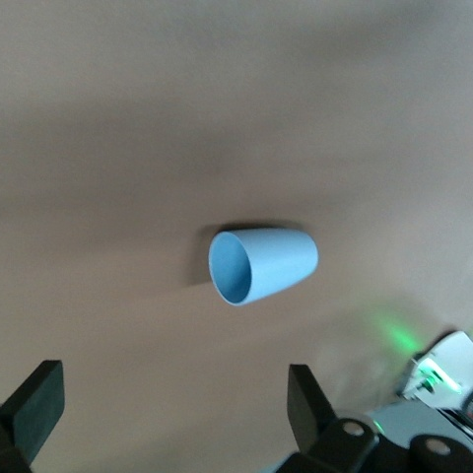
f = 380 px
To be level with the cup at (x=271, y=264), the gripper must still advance 22.3 centimetres.
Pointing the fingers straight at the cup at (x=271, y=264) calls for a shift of 8.2 centimetres to the right and 1.9 centimetres up.
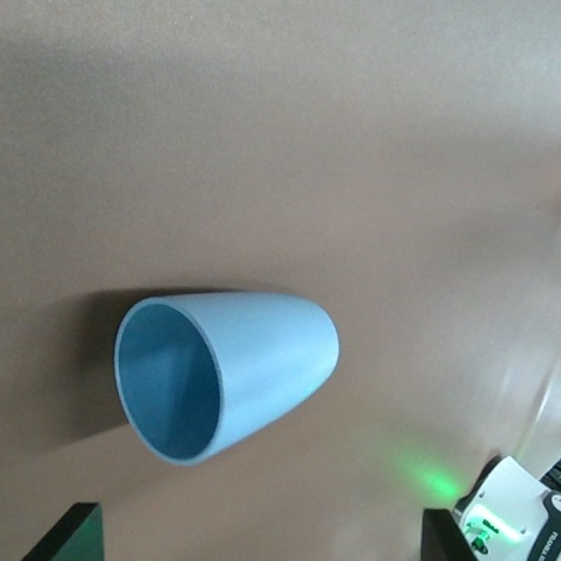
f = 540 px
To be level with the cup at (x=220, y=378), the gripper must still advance 6.7 centimetres.
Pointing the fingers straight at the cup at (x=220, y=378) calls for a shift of 2.2 centimetres to the left and 3.8 centimetres up.
